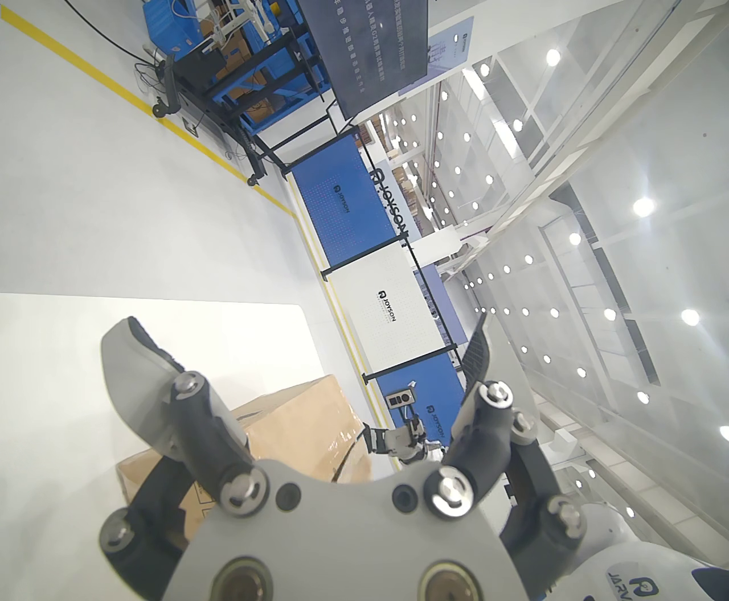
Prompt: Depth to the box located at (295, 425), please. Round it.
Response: 34 cm

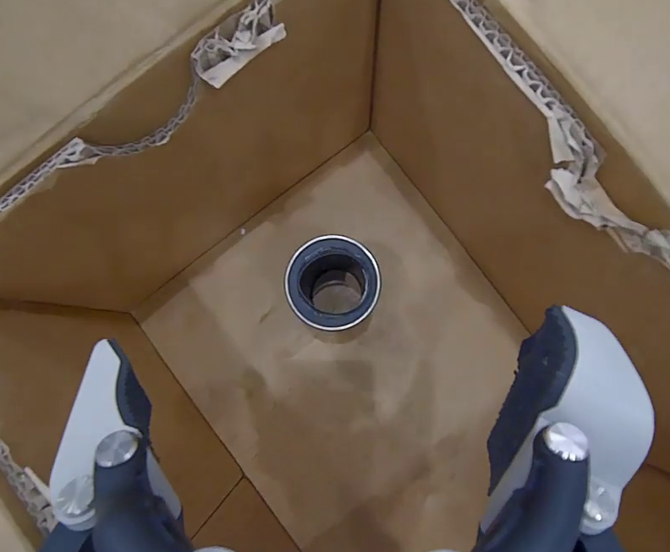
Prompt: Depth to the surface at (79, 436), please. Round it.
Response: 9 cm

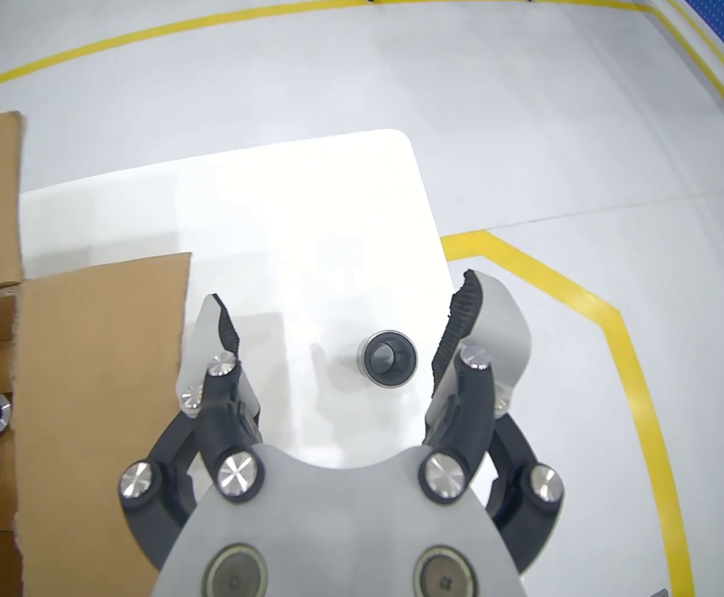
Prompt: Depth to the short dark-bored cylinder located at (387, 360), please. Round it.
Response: 26 cm

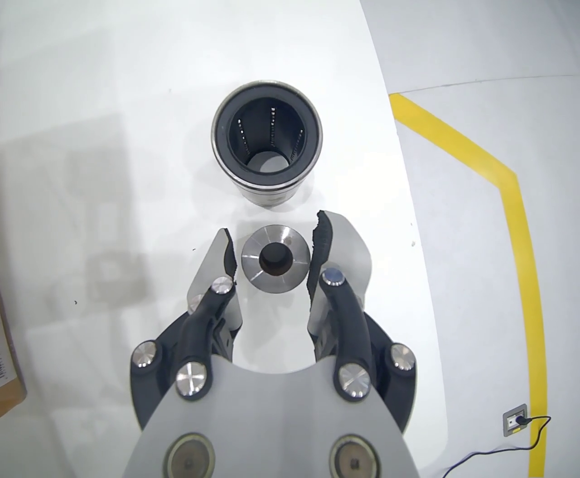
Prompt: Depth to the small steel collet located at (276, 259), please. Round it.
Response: 12 cm

